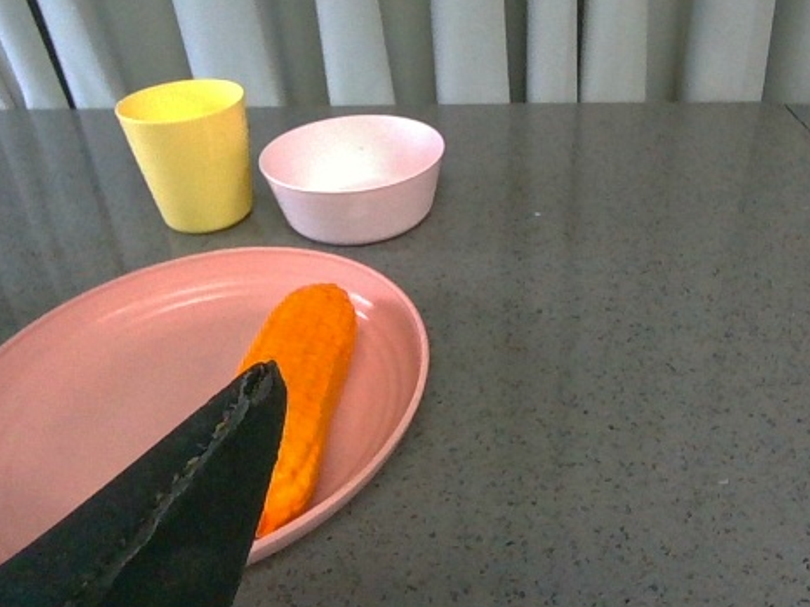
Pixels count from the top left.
[request] What does the cup at (183, 126) measure across?
A. 0.097 meters B. 0.065 meters
[reply] B.
